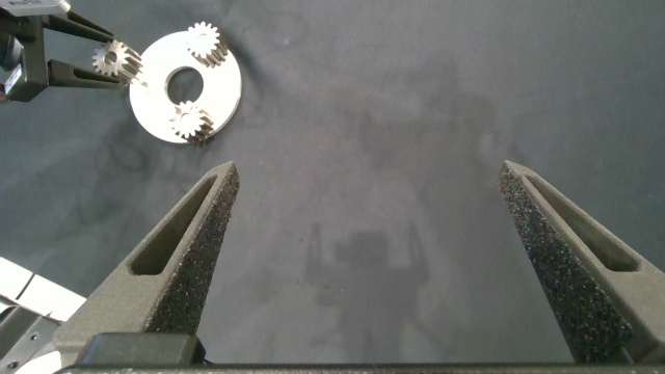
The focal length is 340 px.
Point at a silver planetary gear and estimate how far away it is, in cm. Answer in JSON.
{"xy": [190, 121], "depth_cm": 38.4}
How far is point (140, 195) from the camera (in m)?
0.40
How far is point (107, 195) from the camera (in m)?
0.41
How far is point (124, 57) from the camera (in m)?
0.33
